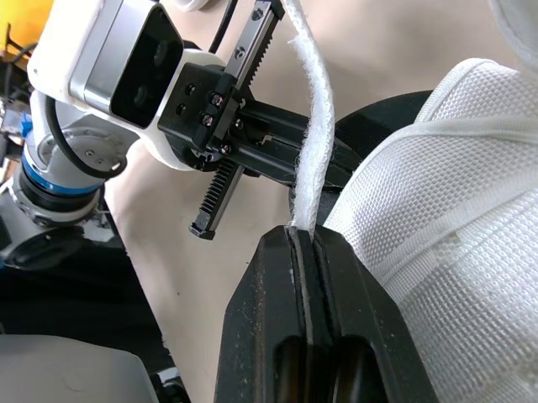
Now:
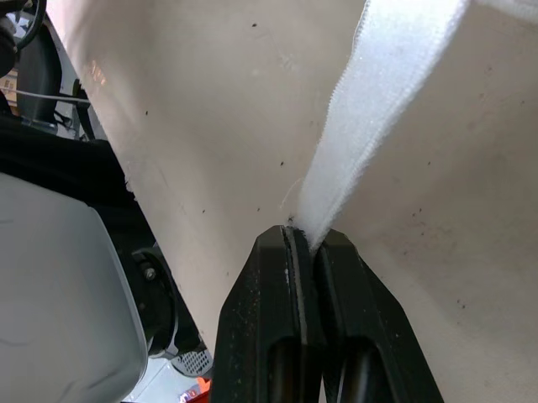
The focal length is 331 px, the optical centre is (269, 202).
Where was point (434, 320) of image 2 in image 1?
out of view
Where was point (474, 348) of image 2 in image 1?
out of view
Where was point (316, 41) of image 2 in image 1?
hidden
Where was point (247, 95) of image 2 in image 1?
hidden
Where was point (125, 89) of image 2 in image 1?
[160, 260]
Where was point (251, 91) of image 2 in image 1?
hidden
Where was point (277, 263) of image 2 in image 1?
on the gripper
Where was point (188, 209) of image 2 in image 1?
[207, 368]
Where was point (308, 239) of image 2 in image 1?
on the gripper
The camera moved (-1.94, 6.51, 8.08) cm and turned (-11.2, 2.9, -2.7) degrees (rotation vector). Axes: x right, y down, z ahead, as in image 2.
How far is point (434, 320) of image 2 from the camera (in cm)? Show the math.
Same point in image 1: out of view, so can't triangulate
Estimated depth ≈ 9.0 cm
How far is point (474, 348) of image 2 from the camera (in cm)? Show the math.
Same point in image 1: out of view, so can't triangulate
Estimated depth ≈ 8.4 cm
